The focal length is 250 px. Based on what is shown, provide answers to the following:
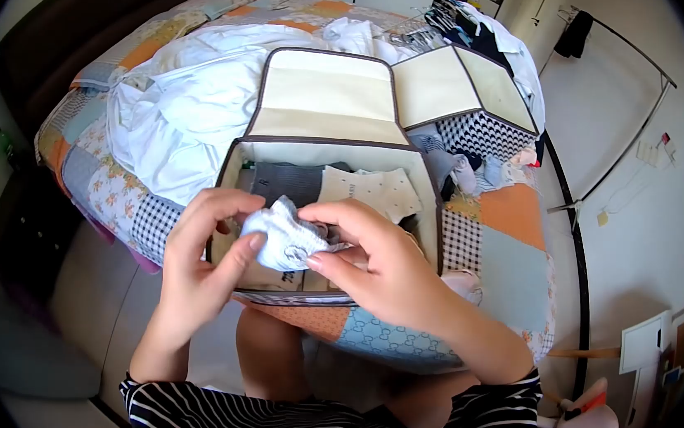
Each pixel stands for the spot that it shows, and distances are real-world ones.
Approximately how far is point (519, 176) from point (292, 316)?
2.178ft

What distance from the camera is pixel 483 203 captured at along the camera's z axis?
1.694 ft

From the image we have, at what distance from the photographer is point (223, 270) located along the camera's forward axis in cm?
16.9

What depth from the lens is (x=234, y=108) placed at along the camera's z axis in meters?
0.36

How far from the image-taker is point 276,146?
0.33m

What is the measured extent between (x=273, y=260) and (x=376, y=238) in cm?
8.2

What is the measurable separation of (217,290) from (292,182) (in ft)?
0.64

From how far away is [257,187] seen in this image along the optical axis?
0.30 meters

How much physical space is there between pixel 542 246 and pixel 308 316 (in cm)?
56.6

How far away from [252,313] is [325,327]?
0.13m

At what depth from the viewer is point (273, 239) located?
18.6 cm

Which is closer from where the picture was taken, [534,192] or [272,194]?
[272,194]

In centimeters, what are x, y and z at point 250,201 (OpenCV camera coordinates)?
(-6.6, -0.9, 17.6)

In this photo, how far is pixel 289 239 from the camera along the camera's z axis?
0.19 m

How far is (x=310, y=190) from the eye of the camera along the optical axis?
1.091 feet

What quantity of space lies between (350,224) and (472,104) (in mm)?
409

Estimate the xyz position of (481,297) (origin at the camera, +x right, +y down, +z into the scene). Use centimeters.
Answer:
(22.3, 13.5, 34.6)

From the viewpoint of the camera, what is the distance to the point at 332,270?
0.19 meters

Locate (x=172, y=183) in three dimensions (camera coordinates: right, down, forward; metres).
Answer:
(-0.307, -0.053, 0.384)
